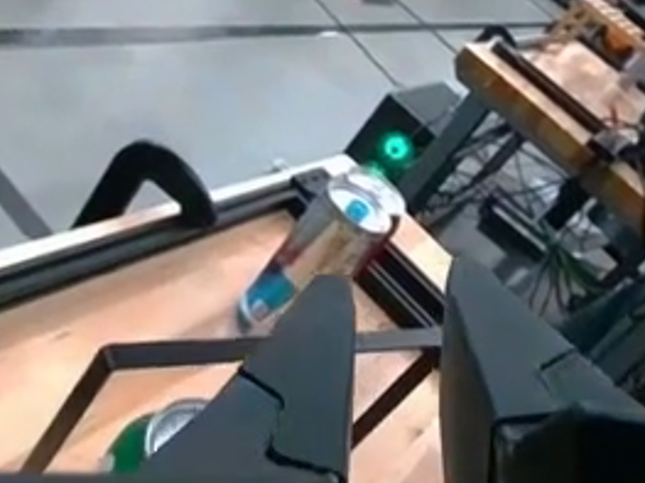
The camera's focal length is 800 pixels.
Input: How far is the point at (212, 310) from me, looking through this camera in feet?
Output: 2.0 ft.
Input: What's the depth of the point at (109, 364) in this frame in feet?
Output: 0.9 ft.
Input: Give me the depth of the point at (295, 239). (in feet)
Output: 1.9 ft.
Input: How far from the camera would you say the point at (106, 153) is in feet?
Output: 7.3 ft.
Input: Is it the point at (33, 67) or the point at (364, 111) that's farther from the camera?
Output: The point at (364, 111).
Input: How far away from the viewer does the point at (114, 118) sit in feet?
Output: 7.7 ft.
